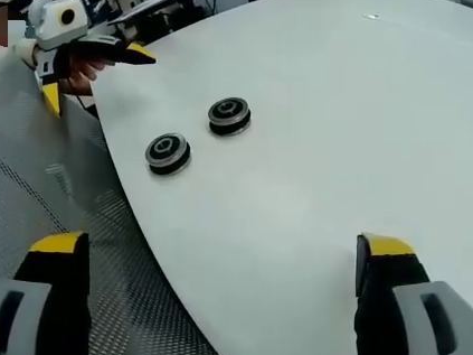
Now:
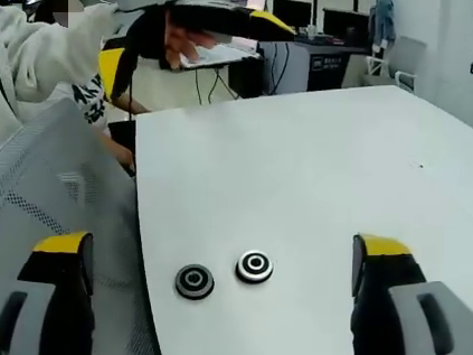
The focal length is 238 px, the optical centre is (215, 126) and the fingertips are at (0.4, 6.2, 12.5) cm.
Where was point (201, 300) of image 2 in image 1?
[177, 170]
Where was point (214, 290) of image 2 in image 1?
[189, 153]
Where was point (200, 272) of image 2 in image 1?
[170, 138]
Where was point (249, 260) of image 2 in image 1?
[220, 107]
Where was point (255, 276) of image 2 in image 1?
[230, 120]
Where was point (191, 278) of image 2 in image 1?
[161, 146]
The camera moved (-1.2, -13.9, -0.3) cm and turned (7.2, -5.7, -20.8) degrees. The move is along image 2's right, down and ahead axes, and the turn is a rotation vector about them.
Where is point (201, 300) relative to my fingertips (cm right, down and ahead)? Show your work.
Match in image 1: (177, 170)
Lens distortion: too large to triangulate
Depth by eye ≈ 21.7 cm
Right of the camera ≈ -1.6 cm
Down from the camera ≈ 19.7 cm
From the fingertips = (right, down, depth) − fingertips = (-1.6, 19.7, 21.7) − (0.4, 6.2, 12.5) = (-2.0, 13.5, 9.2) cm
Between the fingers? no
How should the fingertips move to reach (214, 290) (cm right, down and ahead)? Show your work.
Match in image 1: (189, 153)
Lens distortion: too large to triangulate
Depth by eye ≈ 22.9 cm
Right of the camera ≈ -0.2 cm
Down from the camera ≈ 19.0 cm
From the fingertips = (right, down, depth) − fingertips = (-0.2, 19.0, 22.9) − (0.4, 6.2, 12.5) = (-0.6, 12.8, 10.4) cm
Between the fingers? no
